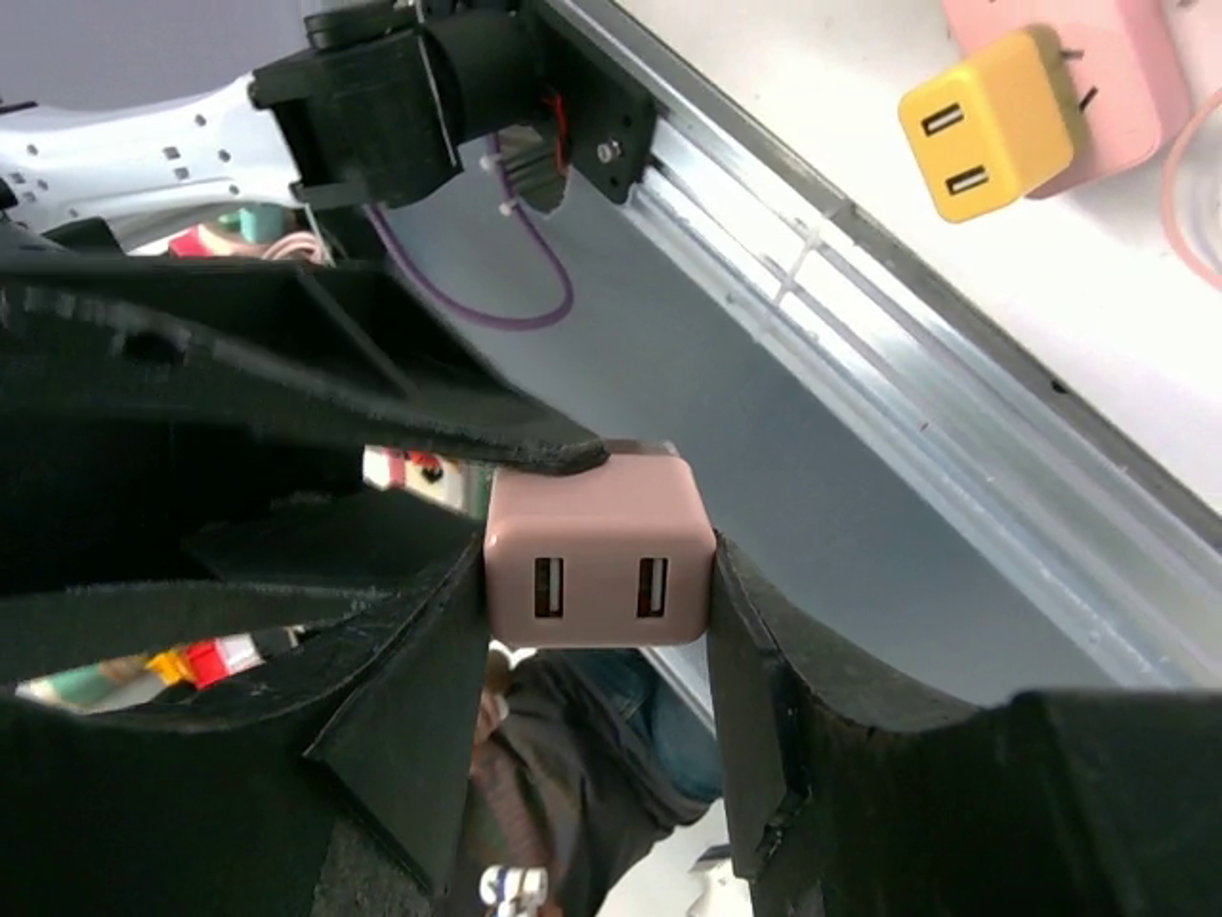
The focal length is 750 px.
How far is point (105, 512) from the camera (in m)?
0.155
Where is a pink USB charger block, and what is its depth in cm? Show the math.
Position in the image: (598, 554)
Opposite edges: (483, 550), (714, 544)
Apparent size = √((714 - 483)² + (550 - 544)²) = 231 px
True size ≈ 3.9 cm
Distance from the camera = focal length · true size / apparent size = 750 · 3.9 / 231 = 12.7 cm
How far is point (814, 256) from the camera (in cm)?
35.6
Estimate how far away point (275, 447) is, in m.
0.182
